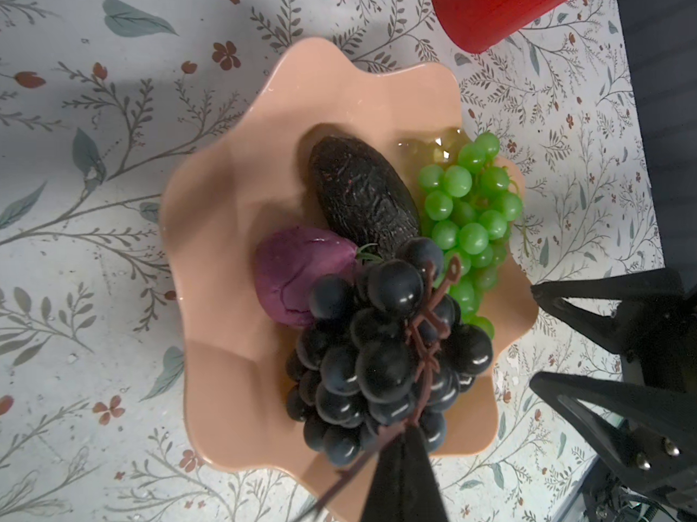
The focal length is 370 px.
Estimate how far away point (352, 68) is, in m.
0.215
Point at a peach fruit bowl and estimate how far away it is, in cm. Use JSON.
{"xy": [228, 229], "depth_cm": 18.5}
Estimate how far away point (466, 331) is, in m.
0.148
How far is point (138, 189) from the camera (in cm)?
19.5
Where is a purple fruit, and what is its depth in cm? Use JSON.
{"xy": [299, 280], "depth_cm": 18.2}
